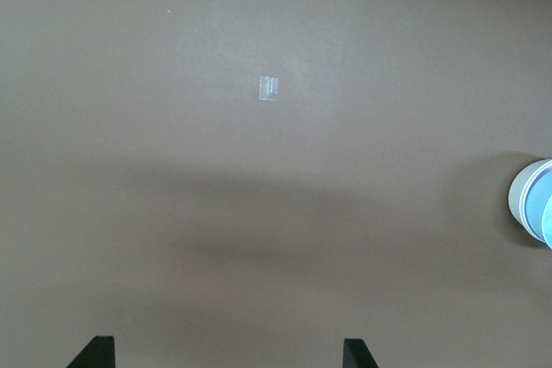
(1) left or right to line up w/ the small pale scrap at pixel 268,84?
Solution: right
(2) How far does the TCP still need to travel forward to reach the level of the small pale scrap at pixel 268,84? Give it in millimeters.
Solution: ~361 millimeters
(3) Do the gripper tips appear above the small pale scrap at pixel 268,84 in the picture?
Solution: no
